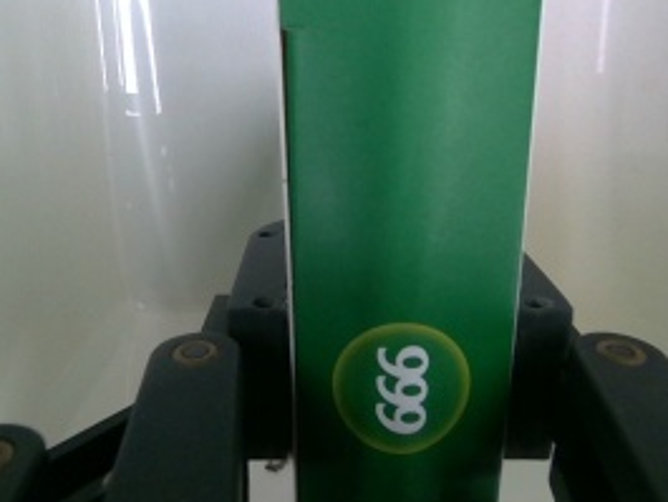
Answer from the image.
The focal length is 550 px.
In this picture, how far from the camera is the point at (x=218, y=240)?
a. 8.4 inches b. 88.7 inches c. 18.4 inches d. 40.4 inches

a

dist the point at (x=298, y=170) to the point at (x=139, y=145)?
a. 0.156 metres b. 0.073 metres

a

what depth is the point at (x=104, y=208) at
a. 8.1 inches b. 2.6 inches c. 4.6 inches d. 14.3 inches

a

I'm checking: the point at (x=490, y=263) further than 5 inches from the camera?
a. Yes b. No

b

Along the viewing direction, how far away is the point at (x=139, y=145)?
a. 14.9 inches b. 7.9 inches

b

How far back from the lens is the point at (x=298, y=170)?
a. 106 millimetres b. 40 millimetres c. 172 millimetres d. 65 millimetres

d

